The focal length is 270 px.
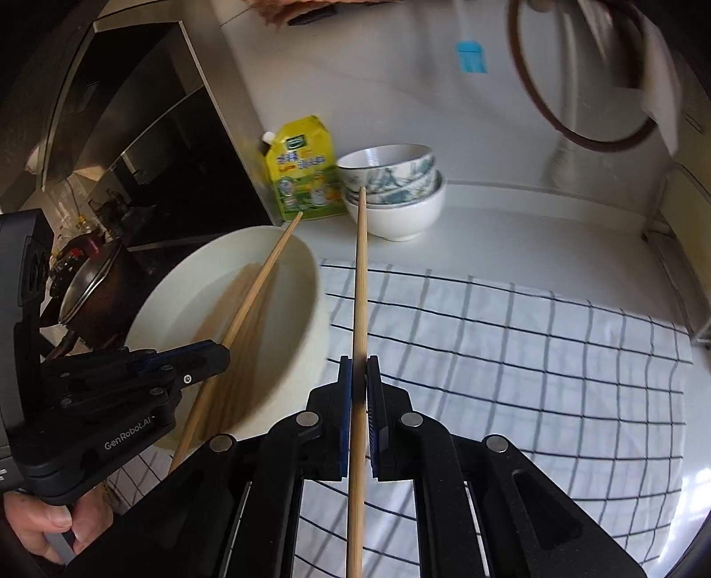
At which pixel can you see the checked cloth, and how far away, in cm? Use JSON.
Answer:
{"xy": [511, 347], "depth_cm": 23.3}

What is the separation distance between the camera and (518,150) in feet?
0.950

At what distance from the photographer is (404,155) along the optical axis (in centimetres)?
32.0

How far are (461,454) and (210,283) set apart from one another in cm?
40.4

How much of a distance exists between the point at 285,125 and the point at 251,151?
7.0 cm

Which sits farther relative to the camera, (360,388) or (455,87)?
(455,87)

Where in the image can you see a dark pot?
(93, 285)

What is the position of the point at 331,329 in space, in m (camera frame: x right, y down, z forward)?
(-0.029, 0.029, 0.300)

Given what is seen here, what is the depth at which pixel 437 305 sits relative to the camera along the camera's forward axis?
0.909 feet

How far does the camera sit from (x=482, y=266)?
309mm

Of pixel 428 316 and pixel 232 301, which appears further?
pixel 232 301

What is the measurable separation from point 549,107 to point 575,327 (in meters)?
0.277

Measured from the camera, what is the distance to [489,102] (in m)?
0.252

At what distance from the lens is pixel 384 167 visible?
0.255 meters

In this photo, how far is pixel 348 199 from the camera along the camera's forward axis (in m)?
0.322

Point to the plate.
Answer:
(307, 311)

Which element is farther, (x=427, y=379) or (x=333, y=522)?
(x=427, y=379)

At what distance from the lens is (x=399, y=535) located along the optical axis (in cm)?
15.7

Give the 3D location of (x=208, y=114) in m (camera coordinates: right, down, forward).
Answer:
(-0.221, -0.282, 0.289)

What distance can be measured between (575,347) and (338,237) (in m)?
0.352
